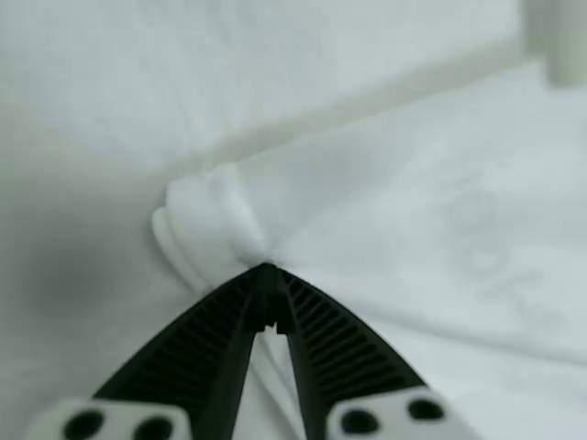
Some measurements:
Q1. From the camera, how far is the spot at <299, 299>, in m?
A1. 0.117 m from the camera.

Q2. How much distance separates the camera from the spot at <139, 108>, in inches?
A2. Depth: 4.9 in.

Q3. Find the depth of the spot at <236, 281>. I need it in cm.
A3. Approximately 12.2 cm.

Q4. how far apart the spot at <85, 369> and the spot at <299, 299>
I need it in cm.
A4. Around 8.6 cm.

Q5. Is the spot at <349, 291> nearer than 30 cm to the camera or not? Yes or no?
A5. Yes

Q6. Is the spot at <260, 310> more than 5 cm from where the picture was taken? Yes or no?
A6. Yes

